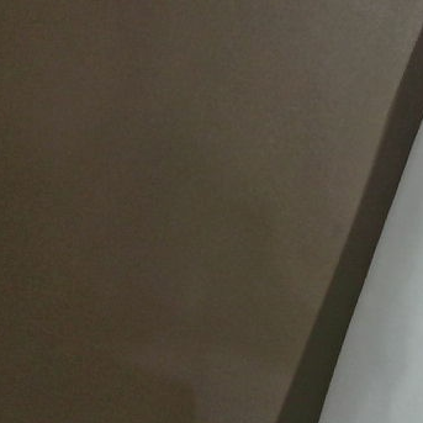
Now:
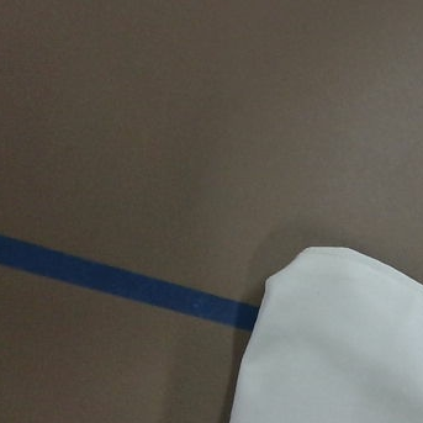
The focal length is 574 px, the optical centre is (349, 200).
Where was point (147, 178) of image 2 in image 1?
out of view
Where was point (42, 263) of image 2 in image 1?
out of view
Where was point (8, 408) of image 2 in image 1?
out of view
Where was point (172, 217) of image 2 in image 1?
out of view
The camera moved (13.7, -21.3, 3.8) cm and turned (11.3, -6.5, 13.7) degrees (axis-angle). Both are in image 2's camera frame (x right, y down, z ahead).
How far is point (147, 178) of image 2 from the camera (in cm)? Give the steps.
Match in image 1: out of view, so can't triangulate
Estimated depth ≈ 23.3 cm
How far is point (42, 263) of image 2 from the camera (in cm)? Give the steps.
Match in image 1: out of view, so can't triangulate
Estimated depth ≈ 21.1 cm
